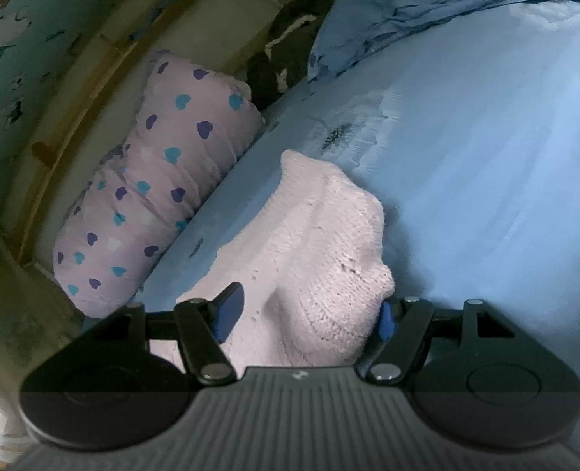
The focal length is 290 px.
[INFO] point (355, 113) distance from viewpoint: 30.7 cm
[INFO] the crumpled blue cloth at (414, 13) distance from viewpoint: 29.3 cm
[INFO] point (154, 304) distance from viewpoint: 55.8 cm
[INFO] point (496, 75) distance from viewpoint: 14.8 cm
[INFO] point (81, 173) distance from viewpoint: 110.4 cm
